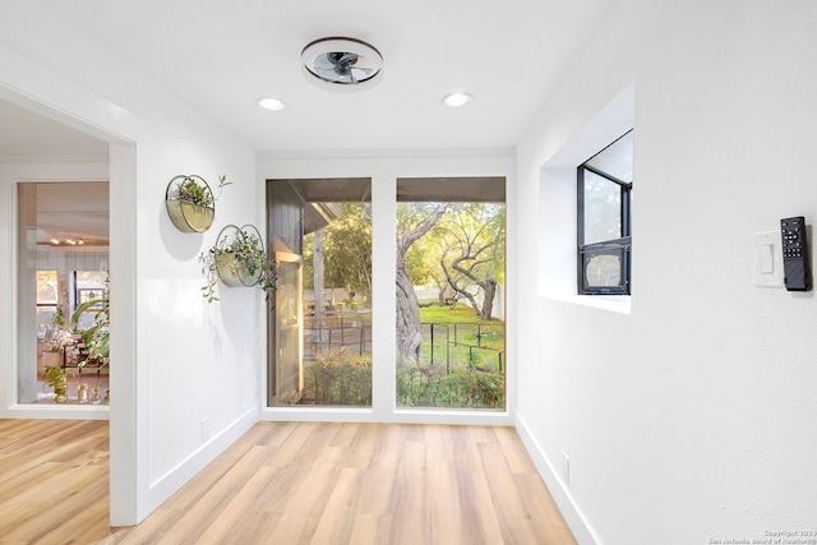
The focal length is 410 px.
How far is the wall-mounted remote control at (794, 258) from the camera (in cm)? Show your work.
Edges: (793, 216), (798, 291)
Physical size across the view ≈ 14.1 cm
Size in the image = √((798 − 793)² + (291 − 216)²) = 75 px
Distance = focal length × physical size ÷ size in the image = 410 × 14.1 ÷ 75 = 77.1 cm
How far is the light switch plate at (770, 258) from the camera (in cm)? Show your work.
Edges: (768, 231), (769, 287)
Physical size across the view ≈ 11.6 cm
Size in the image = √((769 − 768)² + (287 − 231)²) = 56 px
Distance = focal length × physical size ÷ size in the image = 410 × 11.6 ÷ 56 = 84.9 cm
